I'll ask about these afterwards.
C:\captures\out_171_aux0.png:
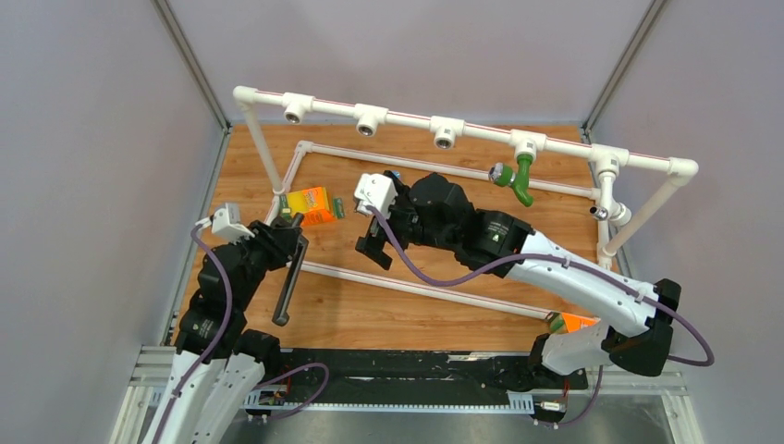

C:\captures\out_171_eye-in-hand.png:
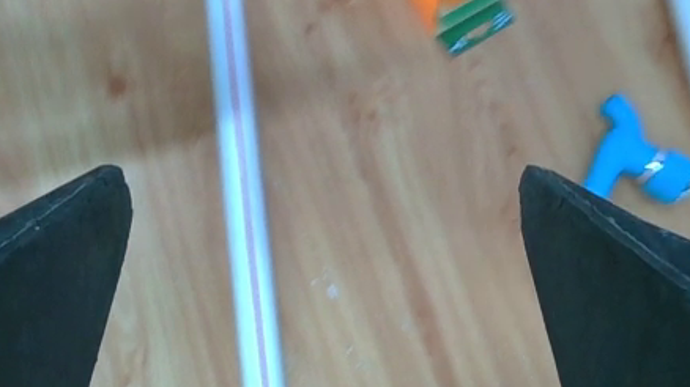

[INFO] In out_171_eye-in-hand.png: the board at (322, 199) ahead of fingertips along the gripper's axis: 6.4 inches
